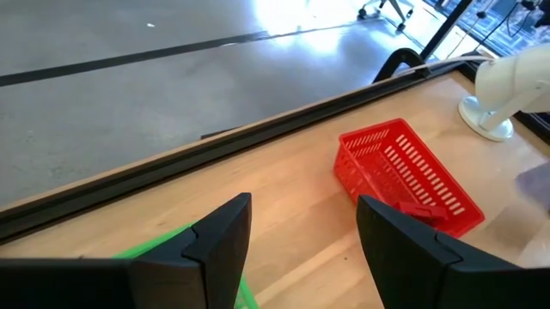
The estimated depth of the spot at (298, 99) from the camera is 168.3 cm.
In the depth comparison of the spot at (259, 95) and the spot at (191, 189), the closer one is the spot at (191, 189).
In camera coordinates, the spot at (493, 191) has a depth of 41.4 cm.
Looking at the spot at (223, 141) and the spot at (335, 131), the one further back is the spot at (335, 131).
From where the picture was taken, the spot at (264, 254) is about 28.1 cm away.
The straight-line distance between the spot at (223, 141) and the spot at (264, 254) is 13.7 cm.
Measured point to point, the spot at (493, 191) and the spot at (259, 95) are 134.5 cm apart.
